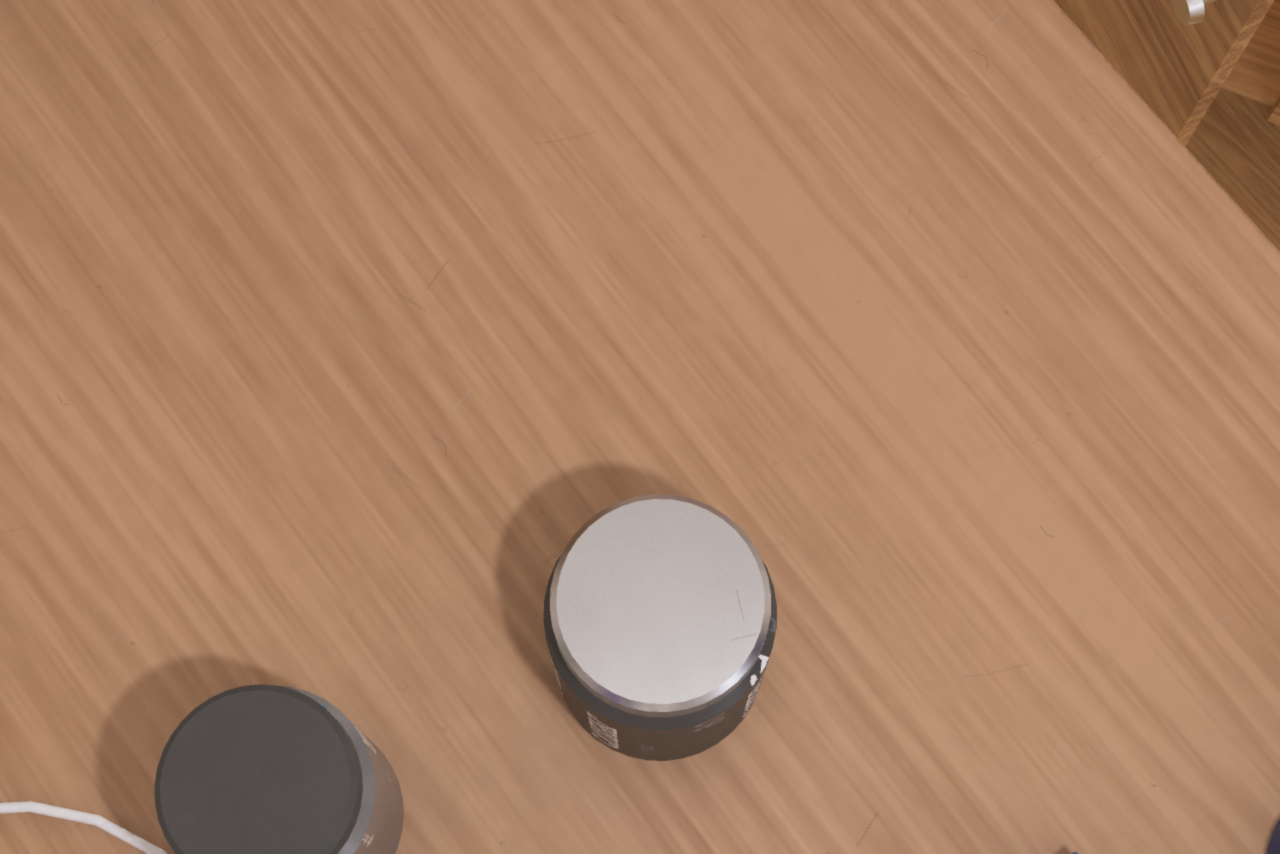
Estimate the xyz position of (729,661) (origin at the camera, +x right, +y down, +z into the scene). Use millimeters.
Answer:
(26, 67, 589)

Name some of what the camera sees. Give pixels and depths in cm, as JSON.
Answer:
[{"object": "jar", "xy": [275, 779], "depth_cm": 58.2}]

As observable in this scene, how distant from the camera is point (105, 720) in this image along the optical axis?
27.04 inches

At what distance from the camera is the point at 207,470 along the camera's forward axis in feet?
2.331

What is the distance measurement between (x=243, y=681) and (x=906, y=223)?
0.925 feet

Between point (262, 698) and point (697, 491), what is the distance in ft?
0.602

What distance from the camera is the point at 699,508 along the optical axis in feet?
1.974

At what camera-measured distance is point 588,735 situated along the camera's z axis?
2.246ft

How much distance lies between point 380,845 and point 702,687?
0.398 feet

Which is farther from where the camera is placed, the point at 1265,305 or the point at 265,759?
the point at 1265,305

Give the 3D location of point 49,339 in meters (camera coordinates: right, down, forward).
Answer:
(-0.209, -0.031, 0.724)

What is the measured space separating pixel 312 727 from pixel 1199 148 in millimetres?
1285

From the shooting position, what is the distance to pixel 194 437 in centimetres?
71.4

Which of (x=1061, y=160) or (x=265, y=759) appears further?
(x=1061, y=160)

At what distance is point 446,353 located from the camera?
722mm

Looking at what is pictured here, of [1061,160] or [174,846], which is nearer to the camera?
[174,846]

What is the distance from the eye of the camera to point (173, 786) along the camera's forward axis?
22.91 inches

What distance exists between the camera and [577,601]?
59.4cm
